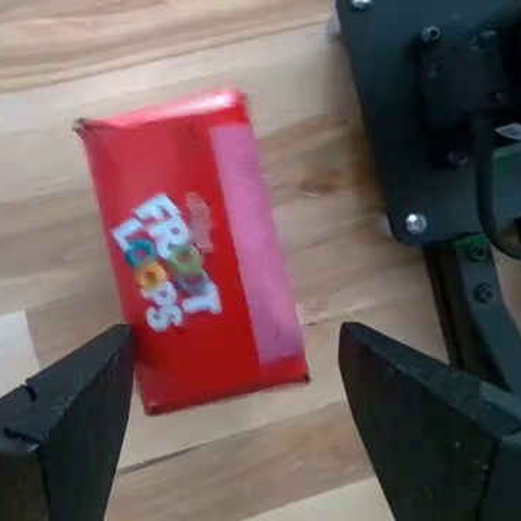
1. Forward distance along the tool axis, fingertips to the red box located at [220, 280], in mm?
I'd say 17 mm.
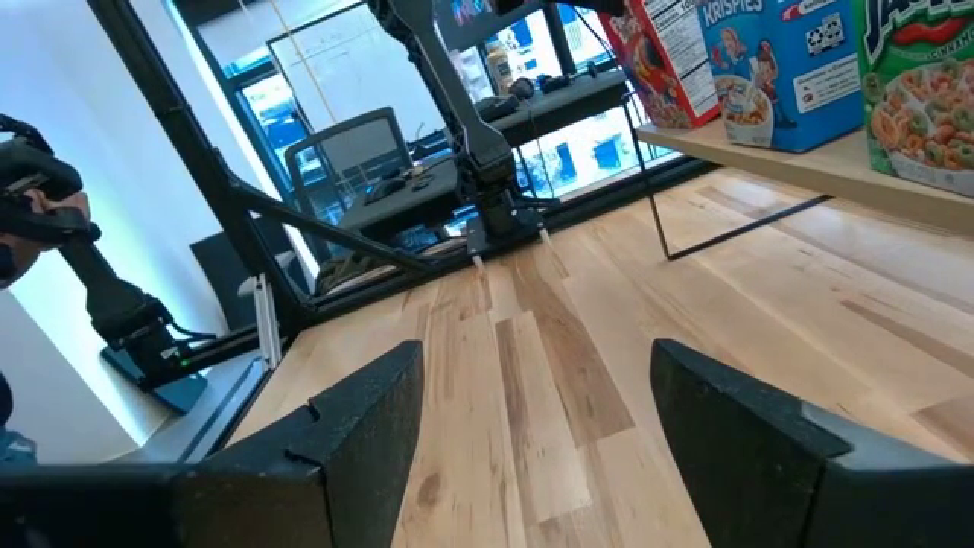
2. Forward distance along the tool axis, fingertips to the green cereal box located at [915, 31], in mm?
I'd say 87 mm.
